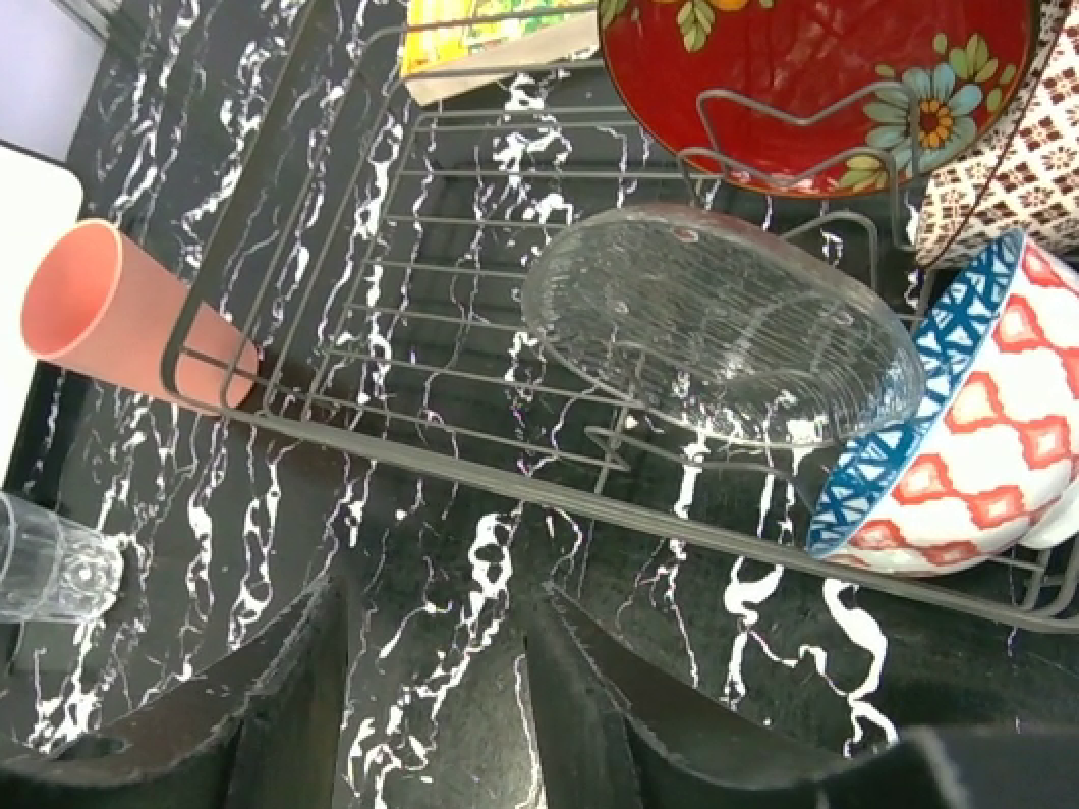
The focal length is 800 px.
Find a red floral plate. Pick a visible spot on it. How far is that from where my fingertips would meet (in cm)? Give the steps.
Where the fingertips would meet: at (430, 601), depth ≈ 14.9 cm
Red floral plate: at (794, 56), depth ≈ 31.7 cm
Ahead = object depth - fingertip depth = 31.7 - 14.9 = 16.8 cm
Right of the fingertips ≈ 14.5 cm
Down from the fingertips ≈ -19.7 cm
Straight-line distance = √(ahead² + right² + down²) = √(16.8² + 14.5² + (-19.7)²) = 29.7 cm
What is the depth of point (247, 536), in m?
0.503
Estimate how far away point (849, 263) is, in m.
0.364
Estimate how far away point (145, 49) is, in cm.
73.7
